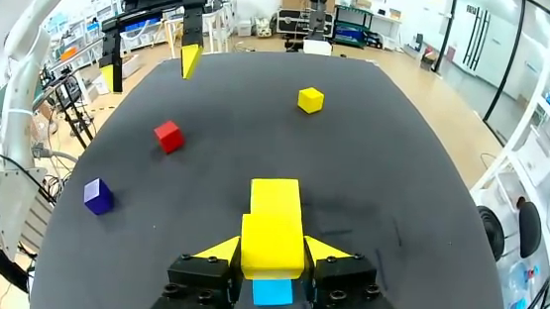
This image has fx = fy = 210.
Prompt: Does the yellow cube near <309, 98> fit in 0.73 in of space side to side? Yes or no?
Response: no

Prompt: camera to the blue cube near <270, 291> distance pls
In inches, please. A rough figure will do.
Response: 5

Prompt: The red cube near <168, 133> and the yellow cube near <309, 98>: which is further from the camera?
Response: yellow cube

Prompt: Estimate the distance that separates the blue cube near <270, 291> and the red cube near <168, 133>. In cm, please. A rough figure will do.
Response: 23

